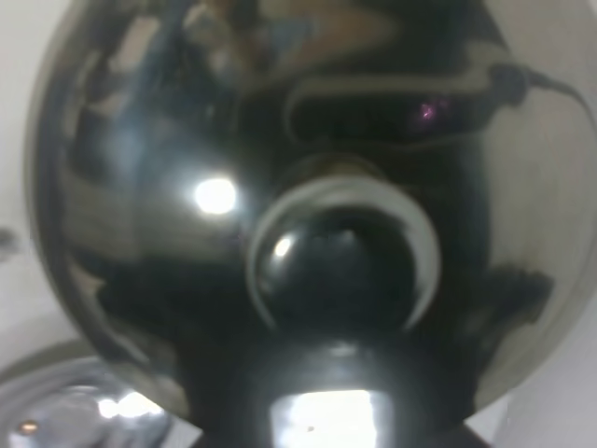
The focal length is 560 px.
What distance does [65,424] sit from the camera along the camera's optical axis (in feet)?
0.70

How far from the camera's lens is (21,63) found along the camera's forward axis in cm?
14.7

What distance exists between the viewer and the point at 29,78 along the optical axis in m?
0.15

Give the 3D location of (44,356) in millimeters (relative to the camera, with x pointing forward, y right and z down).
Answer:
(195, -87, 44)

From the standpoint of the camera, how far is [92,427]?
0.724 ft

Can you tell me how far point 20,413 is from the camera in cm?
19.9

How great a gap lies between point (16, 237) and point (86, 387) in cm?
7.1

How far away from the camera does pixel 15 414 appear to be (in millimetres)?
198

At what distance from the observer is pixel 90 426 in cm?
22.0

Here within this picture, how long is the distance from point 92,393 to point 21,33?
132mm

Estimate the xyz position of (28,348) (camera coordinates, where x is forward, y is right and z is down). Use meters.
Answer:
(0.191, -0.090, 0.040)

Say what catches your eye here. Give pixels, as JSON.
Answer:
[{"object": "stainless steel teapot", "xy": [299, 214]}]

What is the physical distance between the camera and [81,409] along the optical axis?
8.43 inches
